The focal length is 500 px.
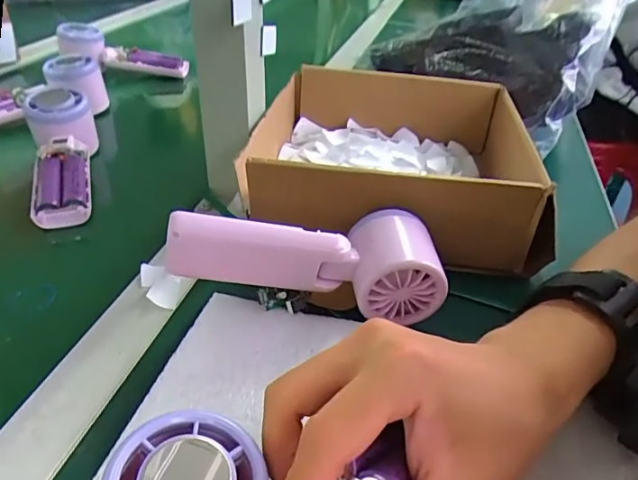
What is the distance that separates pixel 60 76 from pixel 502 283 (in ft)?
1.619

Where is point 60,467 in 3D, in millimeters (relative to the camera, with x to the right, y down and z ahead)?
(-123, 108, 239)

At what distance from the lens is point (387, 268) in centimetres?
29.0

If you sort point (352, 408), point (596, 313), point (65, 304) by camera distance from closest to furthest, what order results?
point (352, 408), point (596, 313), point (65, 304)

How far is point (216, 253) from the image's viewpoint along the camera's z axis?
0.290 meters

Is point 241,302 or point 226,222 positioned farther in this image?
point 241,302

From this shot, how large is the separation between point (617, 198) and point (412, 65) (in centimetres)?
137.3

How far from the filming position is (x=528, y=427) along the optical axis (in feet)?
0.632

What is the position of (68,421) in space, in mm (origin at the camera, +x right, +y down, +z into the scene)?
(-128, 93, 258)

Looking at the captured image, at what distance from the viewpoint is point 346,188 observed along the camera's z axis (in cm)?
32.8

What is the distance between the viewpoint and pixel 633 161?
1.316m

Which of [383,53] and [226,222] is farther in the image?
[383,53]

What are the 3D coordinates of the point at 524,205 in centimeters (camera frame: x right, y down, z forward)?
(13.2, -2.2, 32.5)

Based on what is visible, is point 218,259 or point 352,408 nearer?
point 352,408

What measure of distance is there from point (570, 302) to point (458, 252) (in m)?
0.110

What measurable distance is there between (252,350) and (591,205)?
0.475 metres

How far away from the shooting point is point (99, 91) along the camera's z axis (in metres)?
0.565

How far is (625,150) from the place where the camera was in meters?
1.277

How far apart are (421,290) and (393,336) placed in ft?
0.392

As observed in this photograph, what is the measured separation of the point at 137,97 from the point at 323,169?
1.491 feet

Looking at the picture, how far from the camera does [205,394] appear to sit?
0.861ft

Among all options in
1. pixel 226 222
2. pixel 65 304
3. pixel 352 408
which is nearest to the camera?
pixel 352 408

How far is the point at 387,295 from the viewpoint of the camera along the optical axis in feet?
0.985
